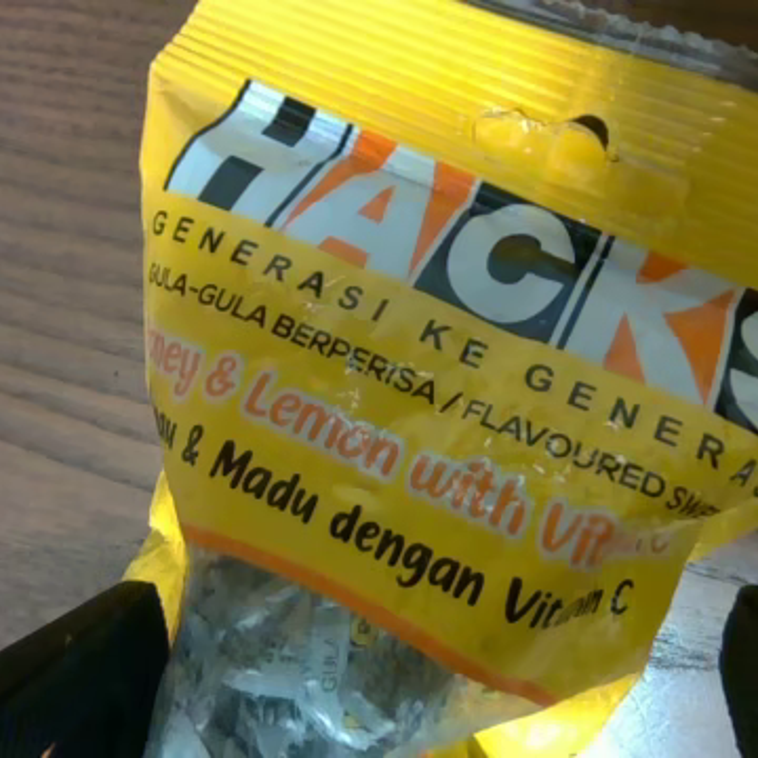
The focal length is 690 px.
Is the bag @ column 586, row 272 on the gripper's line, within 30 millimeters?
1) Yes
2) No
2
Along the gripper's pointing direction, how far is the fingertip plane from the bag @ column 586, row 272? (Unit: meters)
0.006 meters
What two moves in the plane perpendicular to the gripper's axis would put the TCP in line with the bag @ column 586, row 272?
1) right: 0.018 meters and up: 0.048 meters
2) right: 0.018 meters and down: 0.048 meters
1
